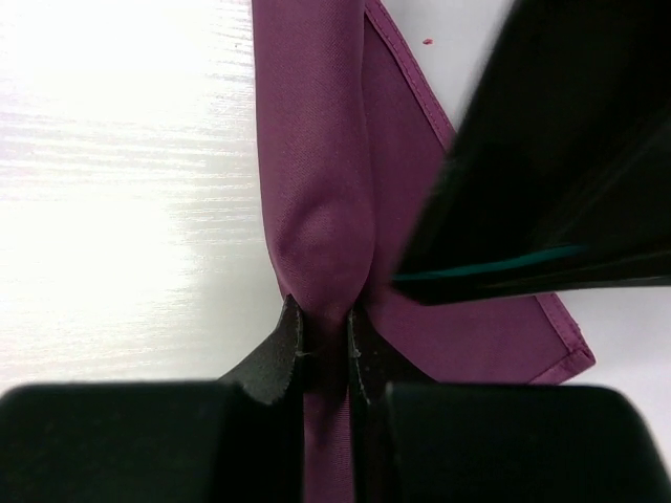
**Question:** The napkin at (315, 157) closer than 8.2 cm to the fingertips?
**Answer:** yes

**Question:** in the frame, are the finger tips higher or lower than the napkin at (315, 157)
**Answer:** lower

